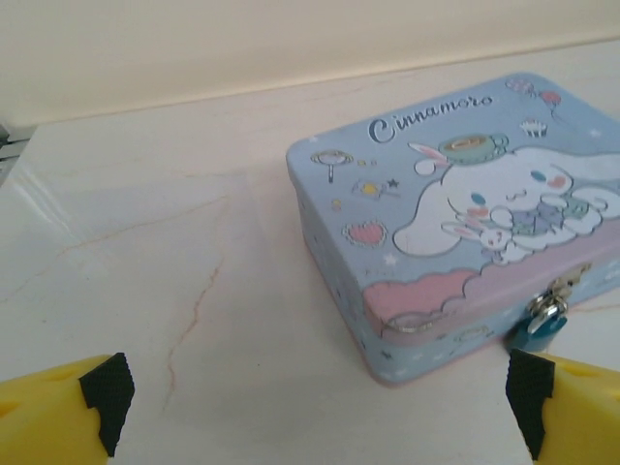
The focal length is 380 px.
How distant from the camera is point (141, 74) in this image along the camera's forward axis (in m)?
0.405

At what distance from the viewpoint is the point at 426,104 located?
0.229 meters

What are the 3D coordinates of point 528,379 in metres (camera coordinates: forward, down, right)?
(0.085, 0.033, 0.049)

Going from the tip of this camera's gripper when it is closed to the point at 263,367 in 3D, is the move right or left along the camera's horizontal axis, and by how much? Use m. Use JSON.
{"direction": "left", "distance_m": 0.028}

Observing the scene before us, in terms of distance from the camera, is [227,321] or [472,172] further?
[227,321]

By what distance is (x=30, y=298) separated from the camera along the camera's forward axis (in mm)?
262

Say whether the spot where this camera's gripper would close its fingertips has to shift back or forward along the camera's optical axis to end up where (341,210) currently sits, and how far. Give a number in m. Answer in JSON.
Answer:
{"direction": "forward", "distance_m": 0.088}

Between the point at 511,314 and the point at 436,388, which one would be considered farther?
the point at 436,388

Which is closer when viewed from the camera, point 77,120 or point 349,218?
point 349,218

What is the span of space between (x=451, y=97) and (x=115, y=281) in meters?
0.253

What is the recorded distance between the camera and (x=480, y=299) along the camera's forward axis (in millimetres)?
148

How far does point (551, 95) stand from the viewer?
22.4 centimetres

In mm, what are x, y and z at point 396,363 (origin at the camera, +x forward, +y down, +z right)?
(173, 60, 39)

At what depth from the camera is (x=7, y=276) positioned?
27.7 centimetres

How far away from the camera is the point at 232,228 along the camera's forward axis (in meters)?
0.287

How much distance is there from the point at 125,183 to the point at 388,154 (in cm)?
24.3

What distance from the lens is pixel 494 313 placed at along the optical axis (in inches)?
6.32

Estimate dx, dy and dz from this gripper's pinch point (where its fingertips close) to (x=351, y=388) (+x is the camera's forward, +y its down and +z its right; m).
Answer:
(0.109, 0.049, 0.020)

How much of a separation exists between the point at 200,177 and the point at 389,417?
0.239 meters

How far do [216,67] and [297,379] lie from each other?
34.2cm

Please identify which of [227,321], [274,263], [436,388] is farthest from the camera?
[274,263]

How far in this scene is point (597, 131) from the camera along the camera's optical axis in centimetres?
20.0

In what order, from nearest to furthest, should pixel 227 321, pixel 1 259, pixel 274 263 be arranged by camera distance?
pixel 227 321, pixel 274 263, pixel 1 259

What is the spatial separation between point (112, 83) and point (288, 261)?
306 mm

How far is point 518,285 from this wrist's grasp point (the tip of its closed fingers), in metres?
0.101

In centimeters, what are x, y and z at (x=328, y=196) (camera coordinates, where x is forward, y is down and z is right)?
(18.9, -1.8, 0.9)

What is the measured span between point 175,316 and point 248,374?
6.4cm
